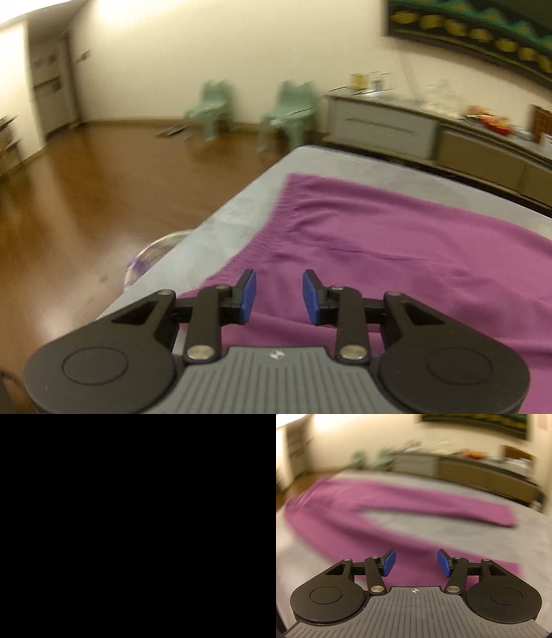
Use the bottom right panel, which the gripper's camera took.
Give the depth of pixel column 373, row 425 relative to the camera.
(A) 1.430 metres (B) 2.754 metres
(A)
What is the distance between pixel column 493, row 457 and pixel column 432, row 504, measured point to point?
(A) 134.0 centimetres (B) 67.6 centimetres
(A)
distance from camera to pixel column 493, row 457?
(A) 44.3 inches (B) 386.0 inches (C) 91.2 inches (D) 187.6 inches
(A)
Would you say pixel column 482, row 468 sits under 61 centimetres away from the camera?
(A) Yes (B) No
(B)
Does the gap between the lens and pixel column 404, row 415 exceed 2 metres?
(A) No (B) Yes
(A)
